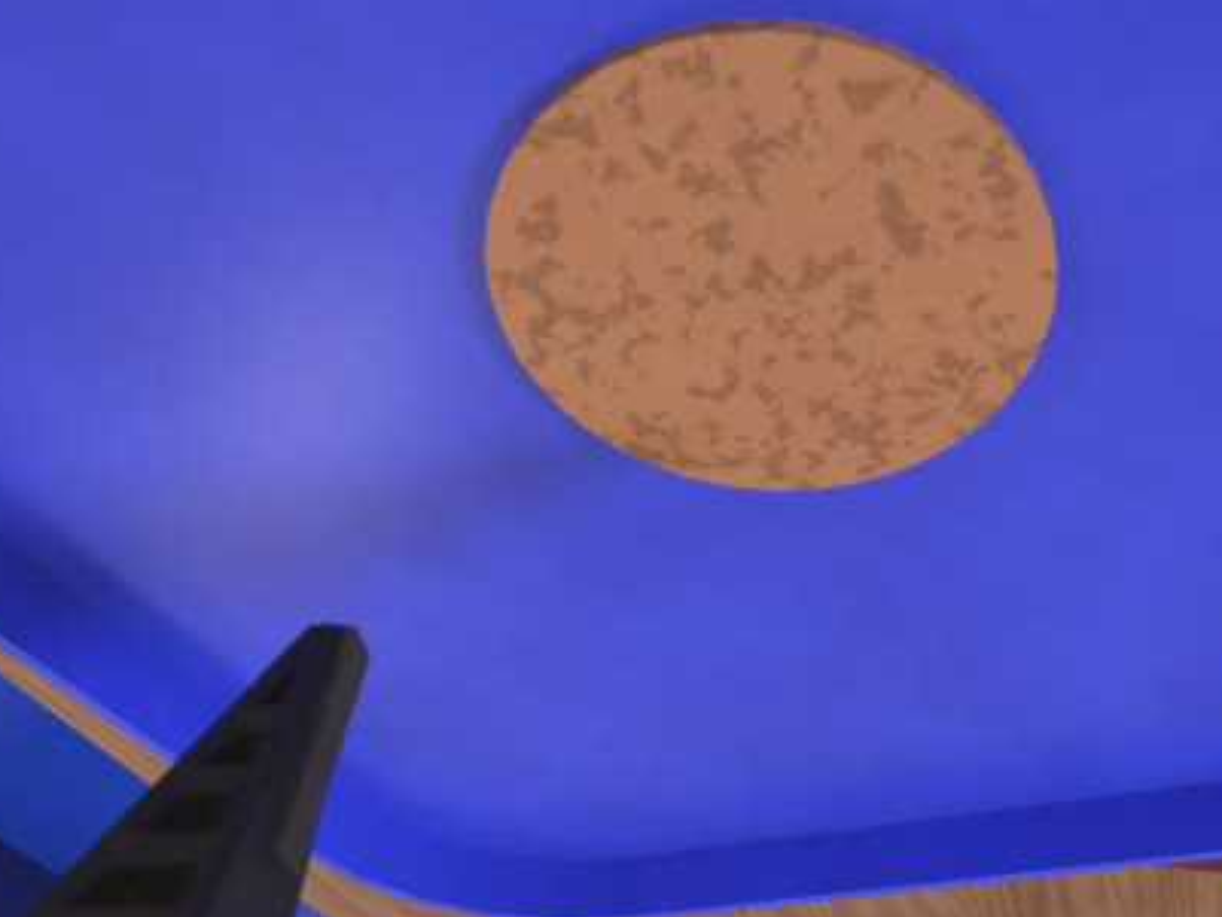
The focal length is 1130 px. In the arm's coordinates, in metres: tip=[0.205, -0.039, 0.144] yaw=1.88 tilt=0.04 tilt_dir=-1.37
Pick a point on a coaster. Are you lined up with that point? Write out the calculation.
Coaster: pixel (772, 254)
Spot straight below the gripper: (815, 320)
Gap right in the picture ≈ -0.007 m
Gap up in the picture ≈ 0.013 m
Picture right, in the arm's axes = (cos(yaw), sin(yaw)) = (cos(1.88), sin(1.88)) = (-0.304, 0.953)
Picture up, in the arm's axes = (-sin(yaw), cos(yaw)) = (-0.953, -0.304)
Move = gap right × picture right + gap up × picture up = -0.007 × (-0.304, 0.953) + 0.013 × (-0.953, -0.304) = (-0.010, -0.011) m
Target = tip + move = (0.205, -0.039) + (-0.010, -0.011) = (0.195, -0.050) m
Distance to move = √((-0.010)² + (-0.011)²) = 0.015 m
Lined up (within 0.02 m)? 0.015 < 0.02, so yes
